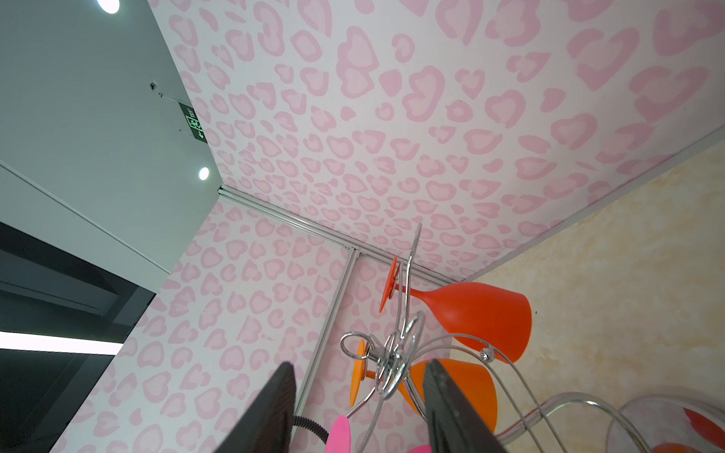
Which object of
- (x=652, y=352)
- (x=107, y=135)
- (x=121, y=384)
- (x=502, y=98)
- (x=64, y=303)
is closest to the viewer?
(x=652, y=352)

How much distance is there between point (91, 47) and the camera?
1353 millimetres

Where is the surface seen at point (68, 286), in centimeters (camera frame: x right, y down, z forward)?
(-245.8, 46.4, 210.8)

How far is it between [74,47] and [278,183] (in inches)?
56.79

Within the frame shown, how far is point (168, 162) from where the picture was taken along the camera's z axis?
202.6 cm

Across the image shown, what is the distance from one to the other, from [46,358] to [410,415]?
3175 millimetres

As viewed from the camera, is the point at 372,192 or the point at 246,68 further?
the point at 372,192

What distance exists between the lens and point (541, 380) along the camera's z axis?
0.47 metres

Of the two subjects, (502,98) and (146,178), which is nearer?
(502,98)

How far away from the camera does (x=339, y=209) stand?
862 mm

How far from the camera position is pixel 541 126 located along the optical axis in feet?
1.45

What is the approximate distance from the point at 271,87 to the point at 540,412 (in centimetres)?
67.2

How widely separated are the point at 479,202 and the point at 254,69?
57.2 centimetres

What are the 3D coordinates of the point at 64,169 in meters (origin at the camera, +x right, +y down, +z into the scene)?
(-1.666, -0.300, 1.414)

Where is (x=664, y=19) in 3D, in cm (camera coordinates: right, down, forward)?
(34.0, -22.0, 30.4)

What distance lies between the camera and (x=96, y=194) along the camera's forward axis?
5.292 feet

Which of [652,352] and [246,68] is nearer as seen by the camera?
[652,352]

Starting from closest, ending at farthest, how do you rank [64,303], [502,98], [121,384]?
[502,98] → [121,384] → [64,303]

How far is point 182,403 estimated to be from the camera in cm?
71.7

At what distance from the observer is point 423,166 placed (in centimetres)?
59.7

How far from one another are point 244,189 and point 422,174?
682mm

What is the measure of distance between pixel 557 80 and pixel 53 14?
203.0 cm

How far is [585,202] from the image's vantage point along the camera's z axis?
1.723ft
